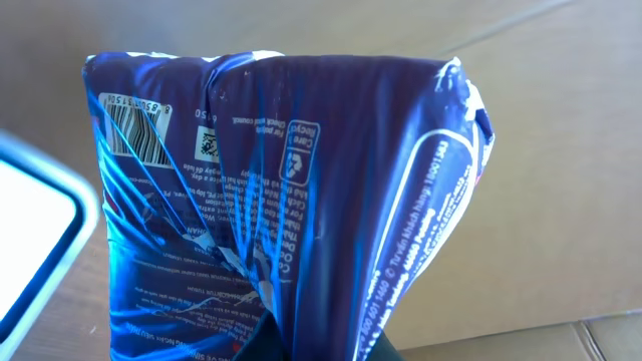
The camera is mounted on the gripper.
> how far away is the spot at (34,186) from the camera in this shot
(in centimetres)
15.6 cm from the camera.
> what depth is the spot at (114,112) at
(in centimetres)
Maybe 9.0 cm.
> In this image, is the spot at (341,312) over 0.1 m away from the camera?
no
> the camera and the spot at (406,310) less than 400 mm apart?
no
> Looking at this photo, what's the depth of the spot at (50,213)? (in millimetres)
Roughly 160 mm.
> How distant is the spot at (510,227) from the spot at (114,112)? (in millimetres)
Approximately 388 mm.
